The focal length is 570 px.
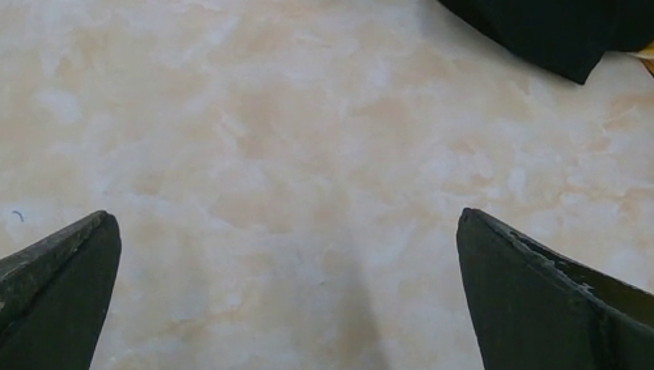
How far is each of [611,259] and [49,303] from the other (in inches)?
8.49

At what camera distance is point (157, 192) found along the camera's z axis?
9.22 inches

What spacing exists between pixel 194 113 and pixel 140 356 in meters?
0.109

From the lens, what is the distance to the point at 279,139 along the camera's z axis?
254 mm

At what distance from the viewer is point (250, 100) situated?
264mm

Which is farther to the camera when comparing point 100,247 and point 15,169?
point 15,169

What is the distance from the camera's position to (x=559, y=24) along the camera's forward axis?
0.275m

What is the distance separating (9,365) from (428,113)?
8.42 inches

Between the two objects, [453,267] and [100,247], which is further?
[453,267]

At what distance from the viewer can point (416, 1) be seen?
311 millimetres

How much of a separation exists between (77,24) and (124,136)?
0.256ft

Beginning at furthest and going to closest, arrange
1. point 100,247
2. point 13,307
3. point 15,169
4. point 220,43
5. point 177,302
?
1. point 220,43
2. point 15,169
3. point 177,302
4. point 100,247
5. point 13,307

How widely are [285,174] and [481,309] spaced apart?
0.413 ft

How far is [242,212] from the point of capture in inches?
9.19

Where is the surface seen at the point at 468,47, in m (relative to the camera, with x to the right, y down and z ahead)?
(0.074, -0.072, 0.296)

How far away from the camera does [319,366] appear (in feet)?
0.674

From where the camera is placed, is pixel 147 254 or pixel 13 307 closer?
pixel 13 307

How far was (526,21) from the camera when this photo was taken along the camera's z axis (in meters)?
0.274

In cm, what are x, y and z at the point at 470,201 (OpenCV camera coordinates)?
(6.1, 0.7, 24.7)

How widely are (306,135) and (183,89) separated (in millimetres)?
63

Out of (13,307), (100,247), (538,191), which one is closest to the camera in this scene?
(13,307)

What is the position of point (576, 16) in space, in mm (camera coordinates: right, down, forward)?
(122, -83, 275)

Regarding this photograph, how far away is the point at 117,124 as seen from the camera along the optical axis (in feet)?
0.819
